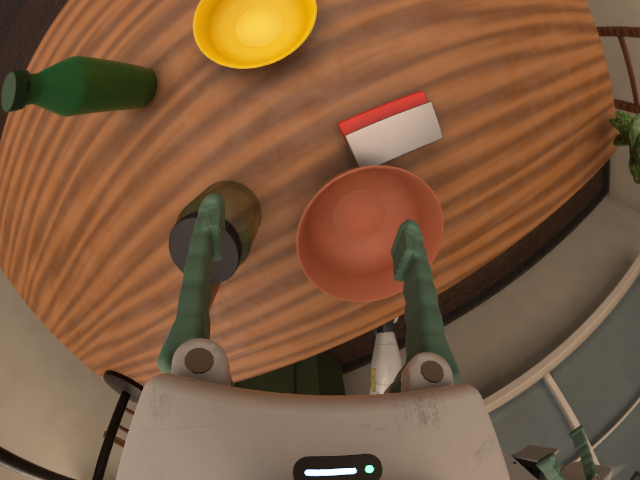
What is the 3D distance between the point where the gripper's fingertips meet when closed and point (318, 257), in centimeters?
16.4

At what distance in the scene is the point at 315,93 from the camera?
0.28 metres

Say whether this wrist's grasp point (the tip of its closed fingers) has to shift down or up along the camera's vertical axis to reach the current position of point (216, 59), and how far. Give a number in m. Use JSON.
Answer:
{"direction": "up", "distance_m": 0.186}

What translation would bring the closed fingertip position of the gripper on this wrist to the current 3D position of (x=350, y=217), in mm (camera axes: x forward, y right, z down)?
(177, 49, -21)

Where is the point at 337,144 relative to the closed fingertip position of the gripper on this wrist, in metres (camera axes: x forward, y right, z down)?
(0.133, 0.029, -0.115)

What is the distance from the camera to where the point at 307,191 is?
33.8 centimetres

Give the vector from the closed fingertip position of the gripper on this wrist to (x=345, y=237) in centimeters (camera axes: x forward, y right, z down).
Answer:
(19.1, 4.4, 0.7)

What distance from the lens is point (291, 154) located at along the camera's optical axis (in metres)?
0.31

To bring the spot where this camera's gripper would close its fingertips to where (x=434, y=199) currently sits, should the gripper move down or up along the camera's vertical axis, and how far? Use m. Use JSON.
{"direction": "up", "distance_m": 0.035}

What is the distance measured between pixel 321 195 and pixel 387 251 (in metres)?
0.13

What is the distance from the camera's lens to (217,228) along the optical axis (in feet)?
0.43

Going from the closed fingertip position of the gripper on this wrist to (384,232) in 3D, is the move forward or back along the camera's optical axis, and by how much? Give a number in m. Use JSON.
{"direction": "forward", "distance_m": 0.187}

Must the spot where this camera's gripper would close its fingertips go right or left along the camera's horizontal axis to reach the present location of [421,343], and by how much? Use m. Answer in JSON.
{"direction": "right", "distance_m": 0.047}

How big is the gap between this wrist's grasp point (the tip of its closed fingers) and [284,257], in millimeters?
218

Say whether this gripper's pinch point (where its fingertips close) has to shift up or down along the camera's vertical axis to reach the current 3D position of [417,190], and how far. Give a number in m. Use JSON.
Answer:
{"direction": "up", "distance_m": 0.050}

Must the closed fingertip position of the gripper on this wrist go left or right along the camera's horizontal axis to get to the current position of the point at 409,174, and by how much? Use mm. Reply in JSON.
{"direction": "right", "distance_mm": 100}

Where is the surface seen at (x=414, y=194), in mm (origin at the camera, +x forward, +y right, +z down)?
(301, 122, -59)

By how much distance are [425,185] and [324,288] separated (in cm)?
17.4

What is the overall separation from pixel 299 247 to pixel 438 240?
0.17m

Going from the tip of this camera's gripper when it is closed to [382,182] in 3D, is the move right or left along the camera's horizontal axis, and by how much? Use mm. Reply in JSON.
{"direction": "right", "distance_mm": 89}
